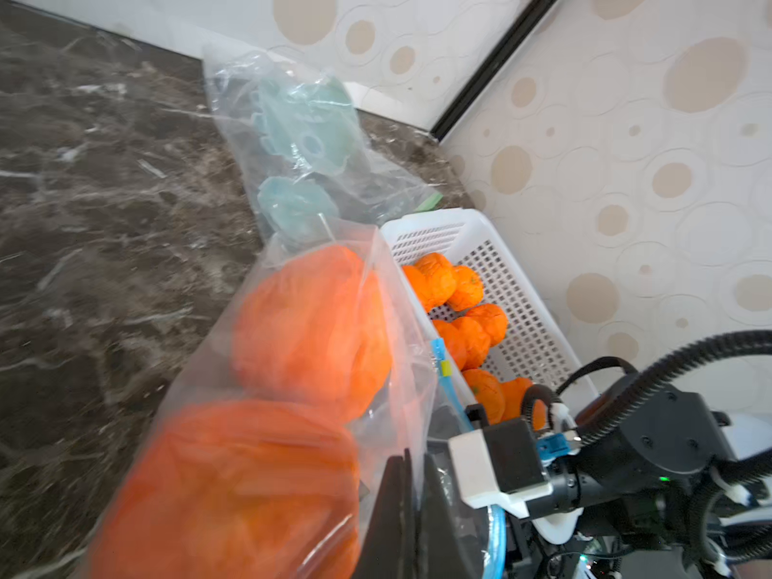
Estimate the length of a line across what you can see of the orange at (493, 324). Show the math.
Real size ≈ 5.8 cm
Edge pixels: (478, 305), (504, 337)
Size in the image = √((504 − 478)² + (337 − 305)²) = 41 px
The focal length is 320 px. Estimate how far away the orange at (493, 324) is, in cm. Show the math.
Depth = focal length × real size / size in the image = 320 × 5.8 / 41 = 45.3 cm
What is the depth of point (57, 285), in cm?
24.8
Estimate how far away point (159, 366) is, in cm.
26.4
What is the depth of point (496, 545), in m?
0.21
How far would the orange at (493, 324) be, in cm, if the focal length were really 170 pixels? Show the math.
Depth = focal length × real size / size in the image = 170 × 5.8 / 41 = 24.0 cm
